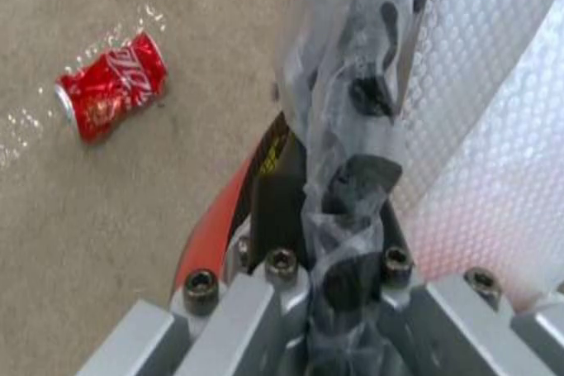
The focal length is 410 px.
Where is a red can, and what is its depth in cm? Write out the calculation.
Location: (111, 84)
Opposite edges: (69, 114), (162, 62)
Size in the image = √((162 - 69)² + (114 - 62)²) = 107 px
Actual size ≈ 11.8 cm
Depth = focal length × actual size / size in the image = 410 × 11.8 / 107 = 45.2 cm
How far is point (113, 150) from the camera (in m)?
0.497
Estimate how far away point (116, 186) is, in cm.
48.5
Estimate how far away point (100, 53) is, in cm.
53.0
